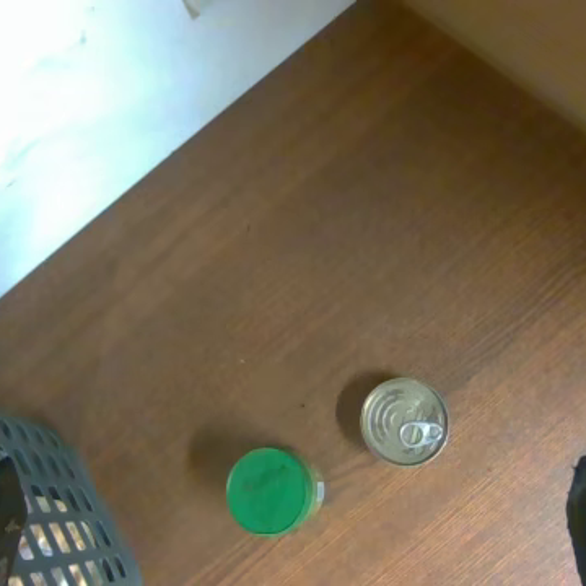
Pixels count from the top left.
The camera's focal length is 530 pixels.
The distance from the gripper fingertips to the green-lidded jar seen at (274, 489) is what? 0.340 m
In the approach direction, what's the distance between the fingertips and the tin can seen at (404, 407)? 0.306 m
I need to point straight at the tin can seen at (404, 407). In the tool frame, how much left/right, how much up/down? right by 0.089 m / down by 0.213 m
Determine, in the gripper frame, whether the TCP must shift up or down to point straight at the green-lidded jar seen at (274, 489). down
